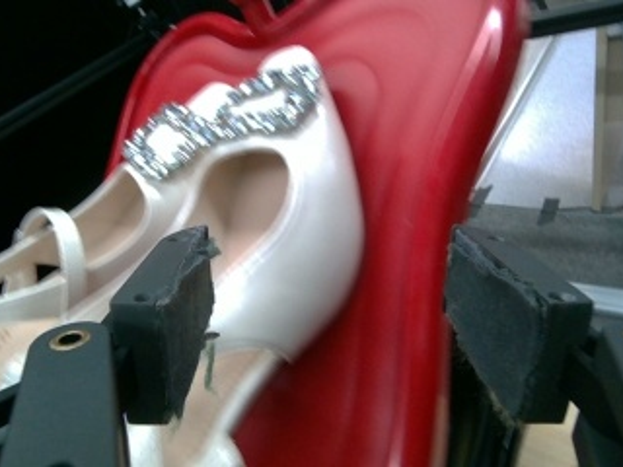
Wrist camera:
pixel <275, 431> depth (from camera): 17 cm
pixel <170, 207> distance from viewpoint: 20 cm
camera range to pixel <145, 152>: 22 cm
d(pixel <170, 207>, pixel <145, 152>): 4 cm
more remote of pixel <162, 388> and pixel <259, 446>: Pixel <259, 446>
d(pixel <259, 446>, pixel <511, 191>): 172 cm
